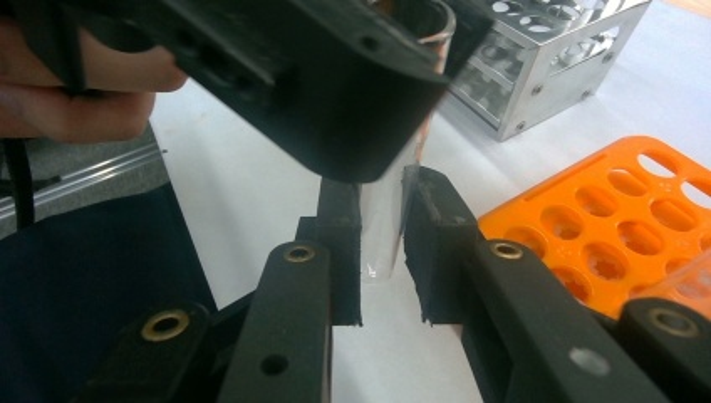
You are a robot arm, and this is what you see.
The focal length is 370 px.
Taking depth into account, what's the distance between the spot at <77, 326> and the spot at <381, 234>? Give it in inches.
Around 9.4in
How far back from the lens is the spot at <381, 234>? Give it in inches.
Around 3.7in
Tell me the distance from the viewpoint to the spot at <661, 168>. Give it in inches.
Around 8.0in
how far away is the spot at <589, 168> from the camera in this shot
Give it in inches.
Around 7.0in
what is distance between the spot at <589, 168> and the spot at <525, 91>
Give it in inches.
Around 2.9in
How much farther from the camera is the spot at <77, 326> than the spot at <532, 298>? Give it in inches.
Around 6.7in
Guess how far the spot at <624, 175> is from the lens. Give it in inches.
Around 7.0in
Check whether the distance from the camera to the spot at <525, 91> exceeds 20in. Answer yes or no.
No
